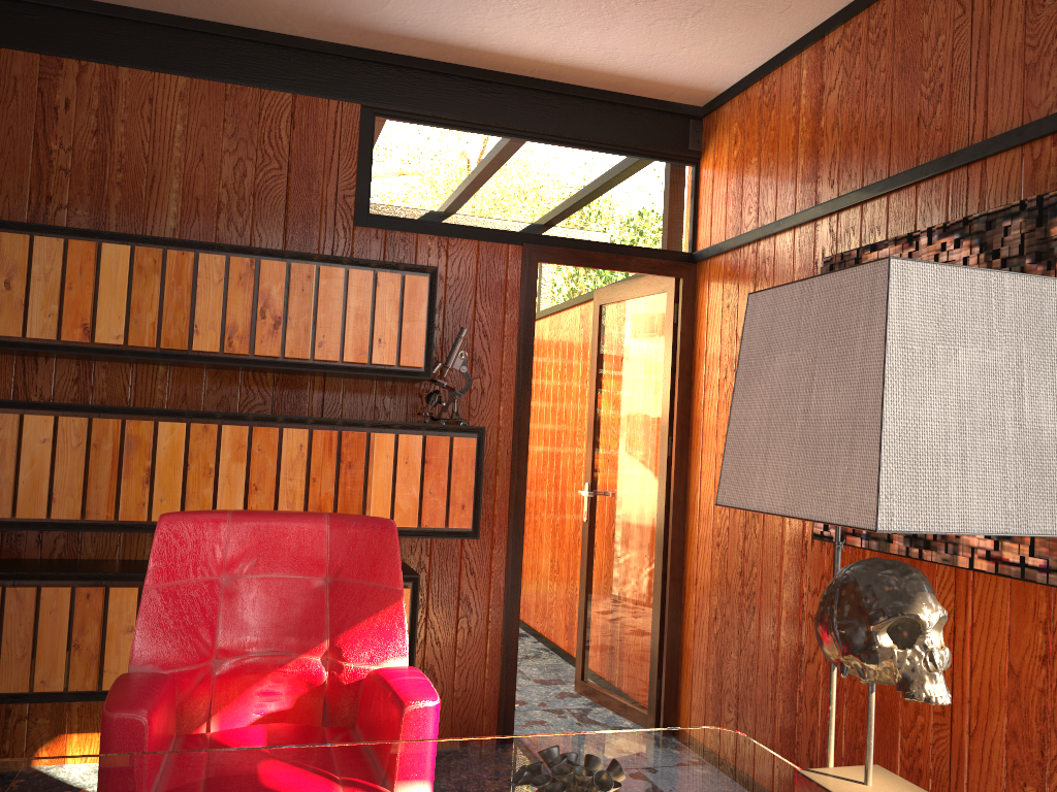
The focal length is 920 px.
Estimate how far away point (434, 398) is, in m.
3.176
